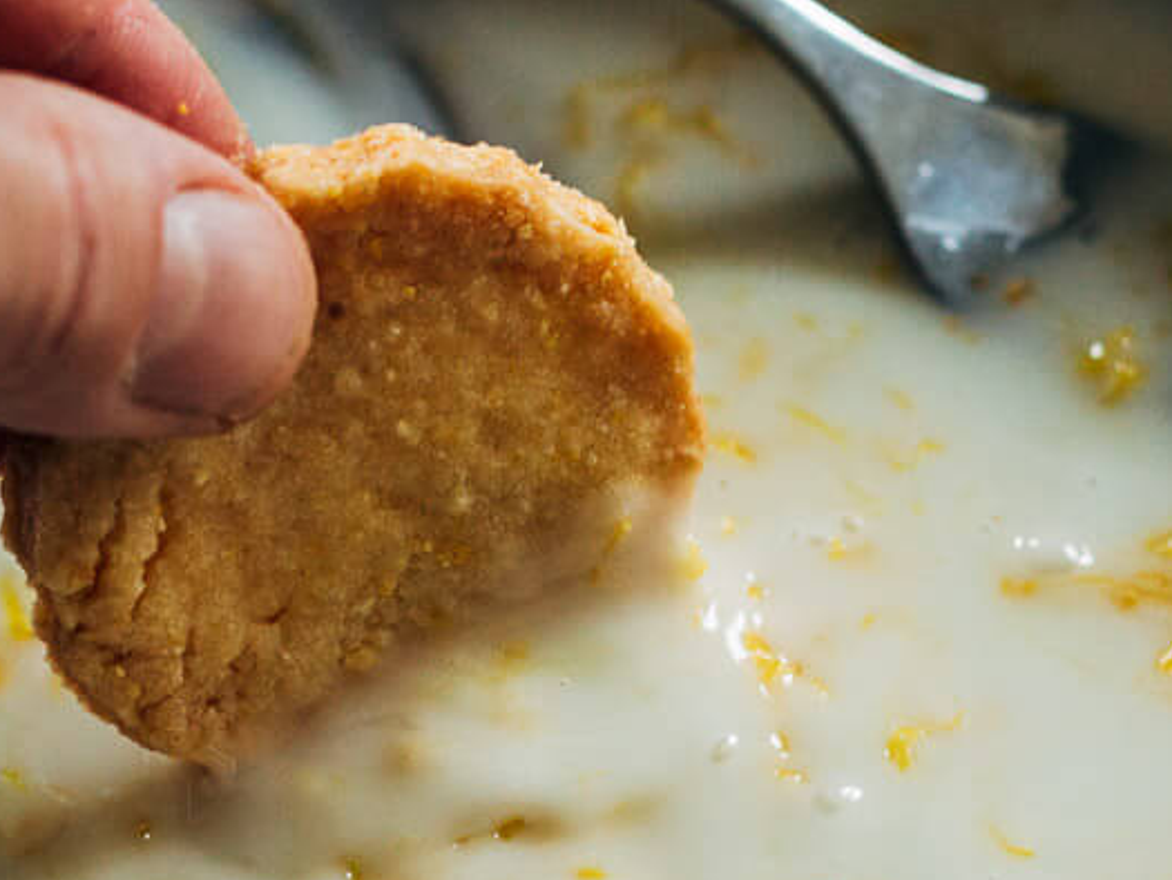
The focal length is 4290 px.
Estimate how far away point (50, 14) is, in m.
0.306
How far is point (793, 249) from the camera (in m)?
0.353
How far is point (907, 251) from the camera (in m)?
0.350
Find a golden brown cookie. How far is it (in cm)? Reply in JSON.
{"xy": [371, 450], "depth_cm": 31.4}
